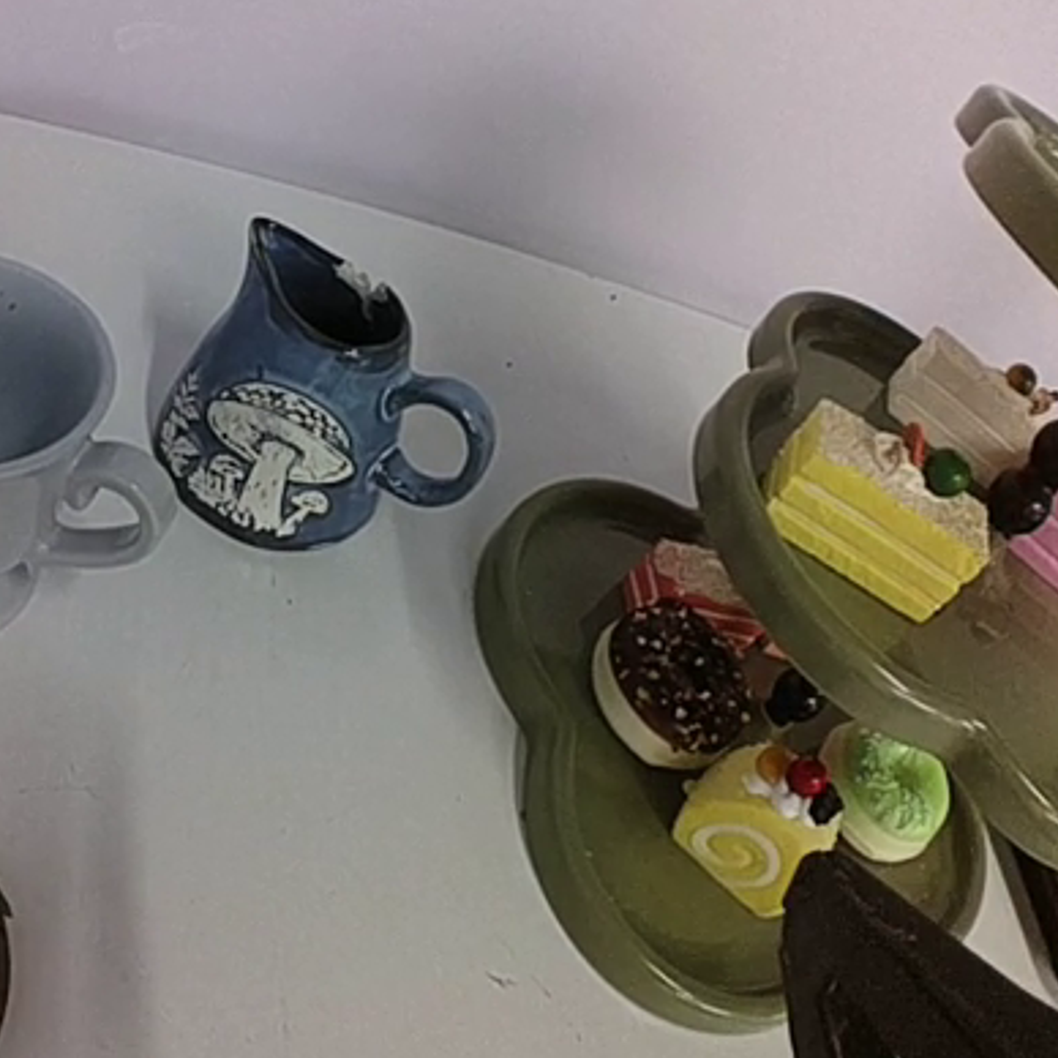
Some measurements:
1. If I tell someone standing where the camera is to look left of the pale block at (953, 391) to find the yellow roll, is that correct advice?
Yes.
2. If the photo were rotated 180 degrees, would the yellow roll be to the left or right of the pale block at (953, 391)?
Right.
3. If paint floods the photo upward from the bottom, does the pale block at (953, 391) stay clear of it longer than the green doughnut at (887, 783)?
Yes.
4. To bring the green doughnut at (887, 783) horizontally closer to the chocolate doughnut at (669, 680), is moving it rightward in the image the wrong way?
Yes.
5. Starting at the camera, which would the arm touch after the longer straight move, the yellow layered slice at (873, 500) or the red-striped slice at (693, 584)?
The red-striped slice.
